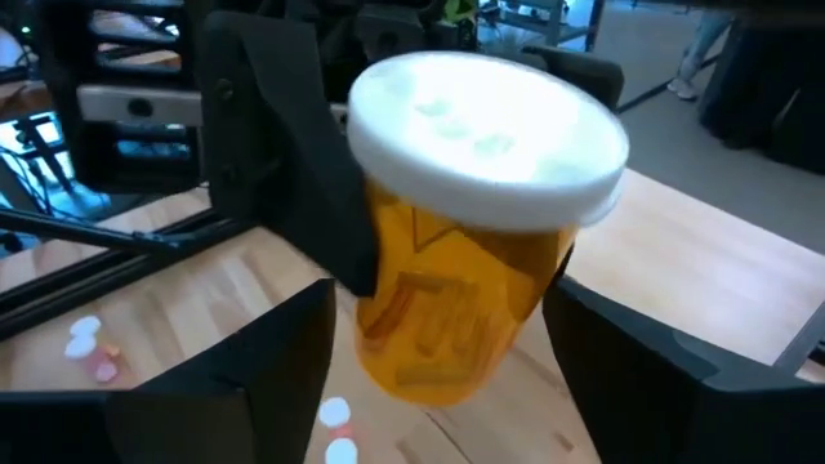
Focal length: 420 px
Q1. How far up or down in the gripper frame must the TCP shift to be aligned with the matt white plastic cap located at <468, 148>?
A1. That's 4.6 centimeters up, gripper frame.

